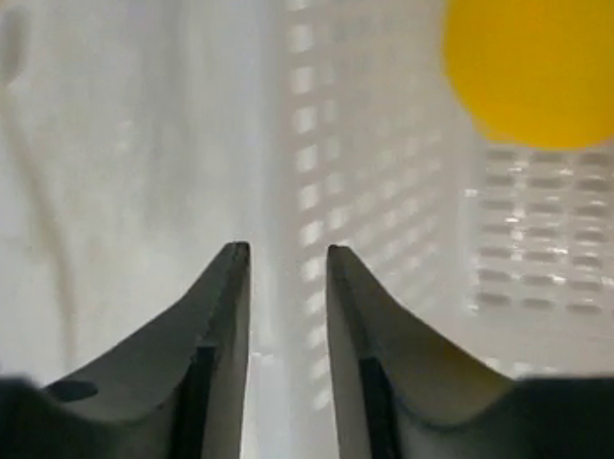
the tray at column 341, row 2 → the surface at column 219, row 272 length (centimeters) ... 15.7
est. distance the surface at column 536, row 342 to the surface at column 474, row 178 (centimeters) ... 6.7
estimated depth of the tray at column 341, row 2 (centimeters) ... 25.1
